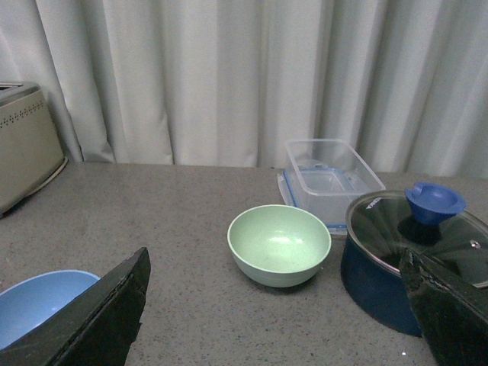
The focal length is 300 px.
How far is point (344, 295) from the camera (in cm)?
38.3
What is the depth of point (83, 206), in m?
0.55
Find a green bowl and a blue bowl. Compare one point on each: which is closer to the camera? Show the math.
Green bowl: pixel (279, 244), depth: about 44.9 cm
Blue bowl: pixel (38, 301), depth: about 34.1 cm
Compare the depths: 34.1 < 44.9
Closer: blue bowl
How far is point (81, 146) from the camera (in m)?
0.67
